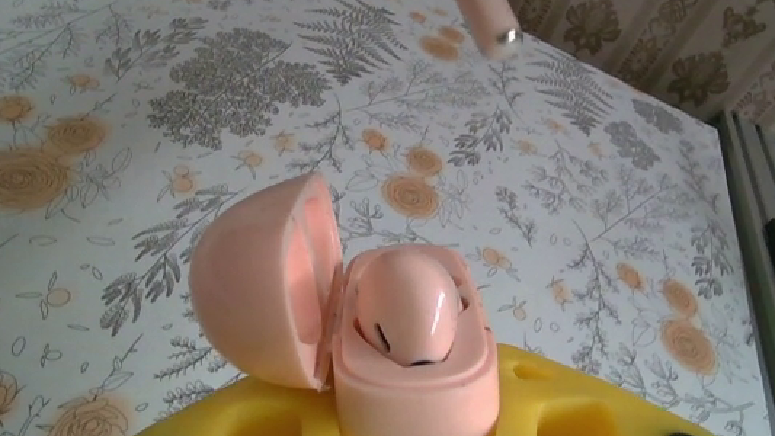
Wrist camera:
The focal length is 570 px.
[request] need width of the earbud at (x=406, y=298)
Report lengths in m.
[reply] 0.012 m
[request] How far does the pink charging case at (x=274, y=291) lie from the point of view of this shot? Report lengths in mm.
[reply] 61 mm
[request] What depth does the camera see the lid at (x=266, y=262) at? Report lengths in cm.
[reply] 6.3 cm
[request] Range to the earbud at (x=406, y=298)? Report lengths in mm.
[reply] 66 mm
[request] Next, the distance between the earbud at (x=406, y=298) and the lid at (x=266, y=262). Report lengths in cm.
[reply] 1.6 cm
